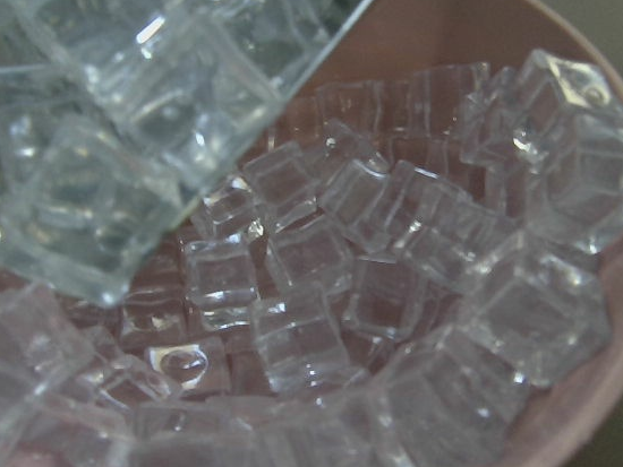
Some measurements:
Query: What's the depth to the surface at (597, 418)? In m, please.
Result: Somewhere near 0.098 m.
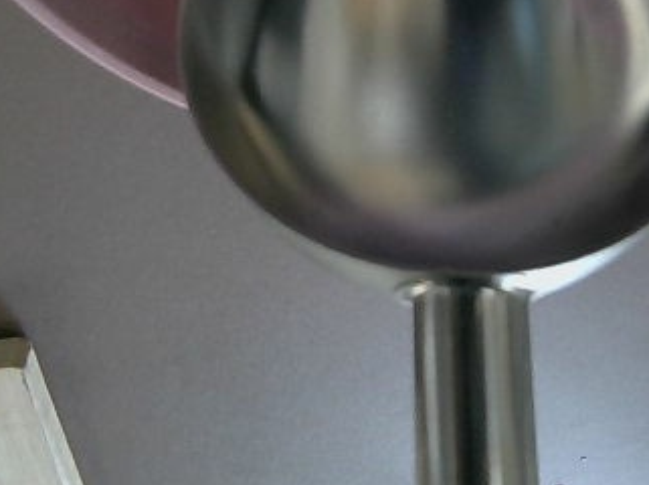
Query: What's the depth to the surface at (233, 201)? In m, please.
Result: Somewhere near 0.330 m.
